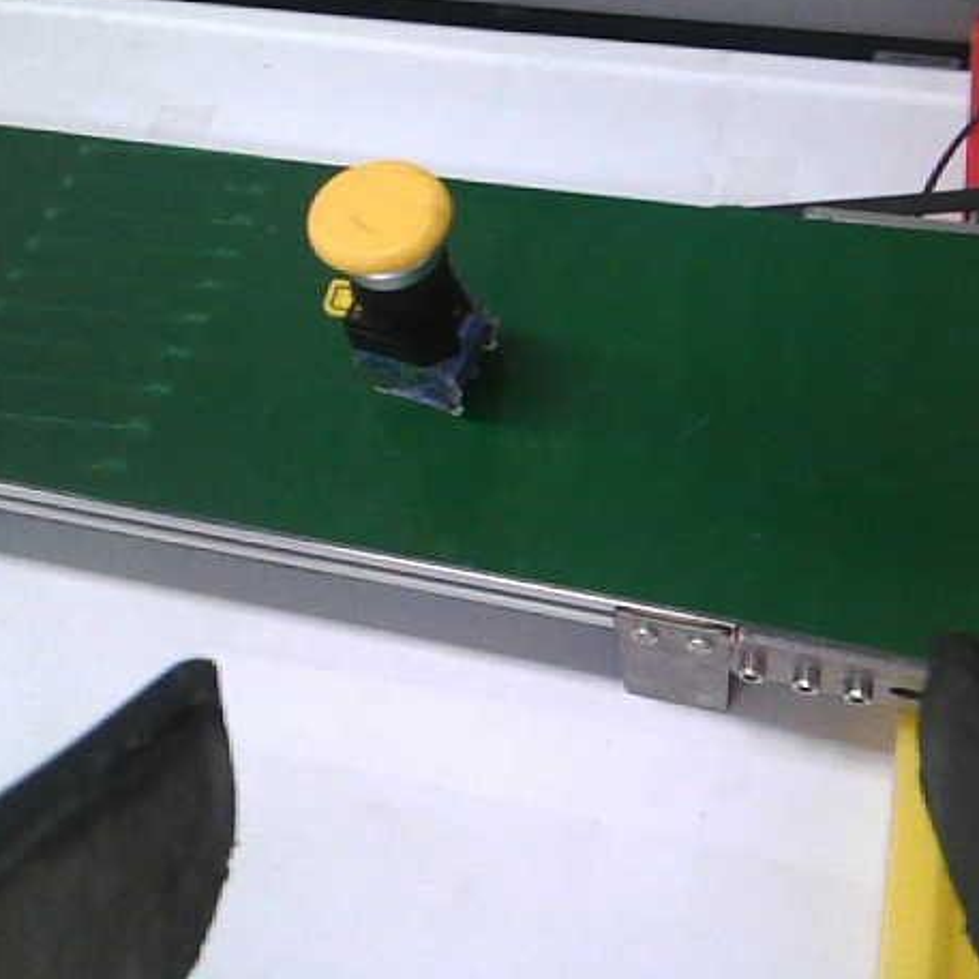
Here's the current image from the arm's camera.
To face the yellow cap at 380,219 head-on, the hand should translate 0.05 m to the left and 0.03 m up.
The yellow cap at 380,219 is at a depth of 0.27 m.
